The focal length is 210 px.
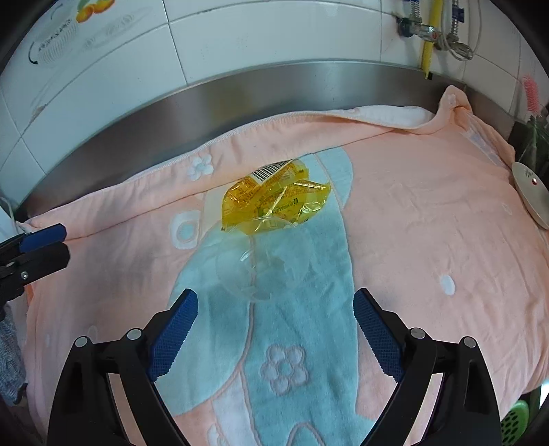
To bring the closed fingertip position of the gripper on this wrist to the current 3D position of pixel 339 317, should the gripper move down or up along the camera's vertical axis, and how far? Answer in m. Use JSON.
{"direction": "down", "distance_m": 0.032}

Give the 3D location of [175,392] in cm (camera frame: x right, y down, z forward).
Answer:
(-8.4, 13.7, 12.9)

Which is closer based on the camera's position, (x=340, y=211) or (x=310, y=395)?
(x=310, y=395)

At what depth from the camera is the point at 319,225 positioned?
0.207 meters

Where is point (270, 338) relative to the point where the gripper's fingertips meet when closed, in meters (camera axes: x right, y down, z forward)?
(-0.004, 0.047, 0.025)

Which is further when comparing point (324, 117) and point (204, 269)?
point (324, 117)

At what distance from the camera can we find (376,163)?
250 millimetres

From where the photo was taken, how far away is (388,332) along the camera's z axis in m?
0.070

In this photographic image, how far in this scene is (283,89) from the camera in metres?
0.250

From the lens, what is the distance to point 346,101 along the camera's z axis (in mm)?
283

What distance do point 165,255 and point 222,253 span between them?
6.9 centimetres

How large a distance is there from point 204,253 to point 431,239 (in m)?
0.239

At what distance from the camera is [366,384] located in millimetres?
121

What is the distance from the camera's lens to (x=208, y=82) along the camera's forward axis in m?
0.217

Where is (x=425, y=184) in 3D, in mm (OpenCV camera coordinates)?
(200, -65, 220)

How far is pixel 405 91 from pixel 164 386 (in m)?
0.552

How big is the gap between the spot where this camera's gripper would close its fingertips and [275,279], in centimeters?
5.2

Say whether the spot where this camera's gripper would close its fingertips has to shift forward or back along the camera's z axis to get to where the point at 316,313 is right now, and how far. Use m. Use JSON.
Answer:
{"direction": "forward", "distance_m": 0.031}

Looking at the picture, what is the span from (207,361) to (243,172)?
0.213 m

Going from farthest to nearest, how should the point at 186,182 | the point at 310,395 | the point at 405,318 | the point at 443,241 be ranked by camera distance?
the point at 186,182 → the point at 443,241 → the point at 405,318 → the point at 310,395

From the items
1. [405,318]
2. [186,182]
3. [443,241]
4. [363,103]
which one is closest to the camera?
[405,318]

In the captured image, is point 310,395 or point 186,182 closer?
point 310,395

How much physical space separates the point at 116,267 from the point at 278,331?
207 millimetres

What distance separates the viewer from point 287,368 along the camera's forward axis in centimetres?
13.9

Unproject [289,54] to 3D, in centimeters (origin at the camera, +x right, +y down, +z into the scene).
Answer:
(2.2, -26.2, 22.6)

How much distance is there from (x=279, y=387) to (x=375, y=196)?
215mm

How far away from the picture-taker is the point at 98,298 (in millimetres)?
184
